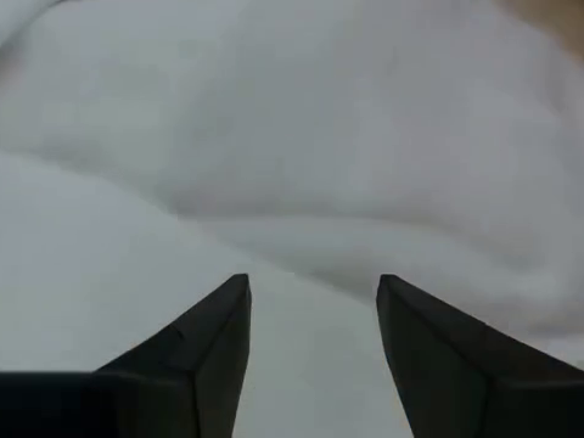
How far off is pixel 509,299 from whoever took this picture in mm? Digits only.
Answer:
198
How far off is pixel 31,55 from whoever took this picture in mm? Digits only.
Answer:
202
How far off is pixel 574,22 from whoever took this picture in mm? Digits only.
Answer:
226
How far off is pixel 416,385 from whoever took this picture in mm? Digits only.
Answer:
83
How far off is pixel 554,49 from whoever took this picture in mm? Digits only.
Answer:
223
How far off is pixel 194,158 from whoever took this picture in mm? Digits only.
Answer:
198
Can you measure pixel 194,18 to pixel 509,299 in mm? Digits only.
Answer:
218
